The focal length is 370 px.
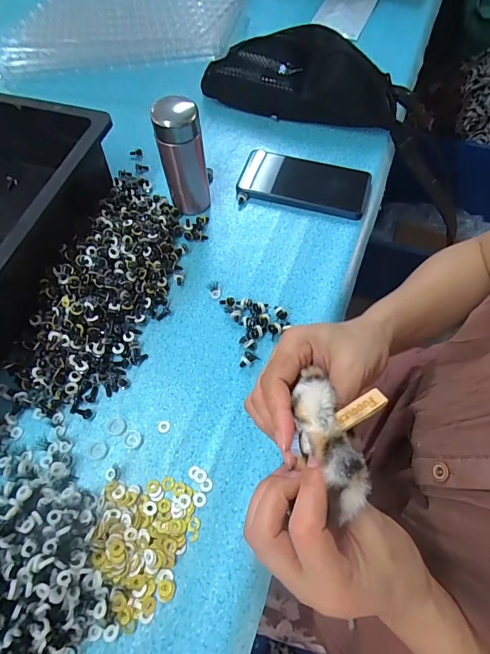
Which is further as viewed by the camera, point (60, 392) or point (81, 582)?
point (60, 392)

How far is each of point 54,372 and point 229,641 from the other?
280mm

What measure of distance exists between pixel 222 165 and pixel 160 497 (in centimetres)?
42.6

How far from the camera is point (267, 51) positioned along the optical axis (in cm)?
51.8

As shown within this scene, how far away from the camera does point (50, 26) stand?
1.886 ft

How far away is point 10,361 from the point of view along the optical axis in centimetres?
38.4

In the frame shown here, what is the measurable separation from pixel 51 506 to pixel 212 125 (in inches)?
20.71

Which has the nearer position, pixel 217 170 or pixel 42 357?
pixel 42 357

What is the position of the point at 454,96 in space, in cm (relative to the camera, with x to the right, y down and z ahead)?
(70.0, -77.0, 122.8)

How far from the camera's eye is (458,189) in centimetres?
131.1

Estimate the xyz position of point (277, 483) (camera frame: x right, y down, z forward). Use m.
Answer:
(0.019, 0.093, 0.219)

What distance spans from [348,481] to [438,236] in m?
1.409

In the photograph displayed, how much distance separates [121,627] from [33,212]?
374mm

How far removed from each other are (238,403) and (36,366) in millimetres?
208

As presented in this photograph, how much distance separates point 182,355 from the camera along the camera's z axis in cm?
39.0

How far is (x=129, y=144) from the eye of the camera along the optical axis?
534 mm

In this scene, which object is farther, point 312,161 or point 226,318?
point 312,161

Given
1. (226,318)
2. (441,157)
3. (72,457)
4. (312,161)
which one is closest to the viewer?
(72,457)

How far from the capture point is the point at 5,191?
490 millimetres

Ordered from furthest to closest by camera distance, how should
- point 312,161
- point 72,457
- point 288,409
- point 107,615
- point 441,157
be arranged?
point 441,157, point 312,161, point 72,457, point 107,615, point 288,409

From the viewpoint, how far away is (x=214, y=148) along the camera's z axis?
528 millimetres

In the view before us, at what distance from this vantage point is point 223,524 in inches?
12.55

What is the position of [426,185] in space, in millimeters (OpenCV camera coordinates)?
(652, -506, 1318)
